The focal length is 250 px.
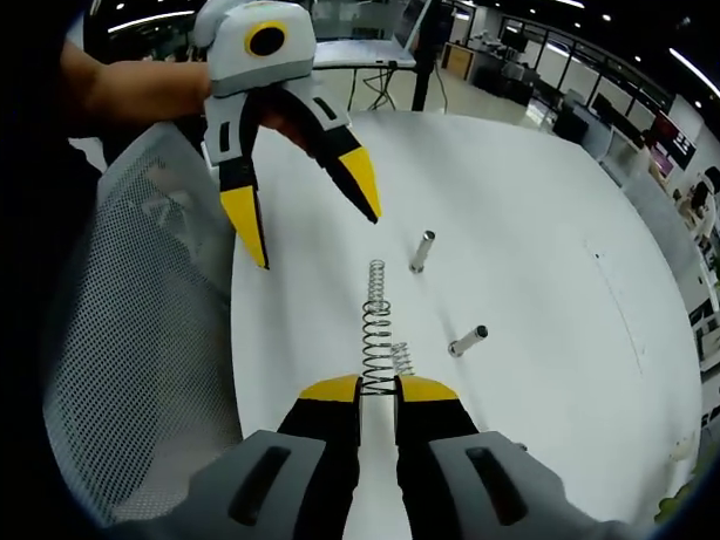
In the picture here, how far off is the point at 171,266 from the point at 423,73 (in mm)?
702

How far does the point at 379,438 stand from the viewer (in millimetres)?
178

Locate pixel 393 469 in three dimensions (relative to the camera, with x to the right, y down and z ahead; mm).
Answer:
(27, 171, 162)

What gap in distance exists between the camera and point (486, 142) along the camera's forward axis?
47.3cm

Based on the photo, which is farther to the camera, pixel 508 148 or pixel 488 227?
pixel 508 148

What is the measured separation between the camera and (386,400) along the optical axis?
0.197 meters

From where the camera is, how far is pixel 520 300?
25.6 centimetres

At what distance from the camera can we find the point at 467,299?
0.835 feet

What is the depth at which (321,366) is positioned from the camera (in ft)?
0.696

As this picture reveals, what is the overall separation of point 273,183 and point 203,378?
0.931ft

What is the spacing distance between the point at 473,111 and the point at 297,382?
3.540 m

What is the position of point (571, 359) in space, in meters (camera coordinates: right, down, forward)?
(0.263, 0.112, 0.212)

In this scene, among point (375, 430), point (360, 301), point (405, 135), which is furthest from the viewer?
point (405, 135)

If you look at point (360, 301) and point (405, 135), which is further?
point (405, 135)

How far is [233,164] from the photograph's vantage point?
12.5 cm

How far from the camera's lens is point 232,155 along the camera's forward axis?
12.5 cm

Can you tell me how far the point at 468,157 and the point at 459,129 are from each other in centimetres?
13.7

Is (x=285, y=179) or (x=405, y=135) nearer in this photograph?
(x=285, y=179)

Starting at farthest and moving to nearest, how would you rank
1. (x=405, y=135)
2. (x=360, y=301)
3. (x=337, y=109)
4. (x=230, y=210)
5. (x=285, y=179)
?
(x=405, y=135), (x=285, y=179), (x=360, y=301), (x=337, y=109), (x=230, y=210)

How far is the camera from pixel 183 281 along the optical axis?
0.226 meters

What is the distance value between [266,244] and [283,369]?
149mm

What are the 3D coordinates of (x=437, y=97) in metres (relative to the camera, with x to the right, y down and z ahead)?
(1.015, -2.305, 2.623)
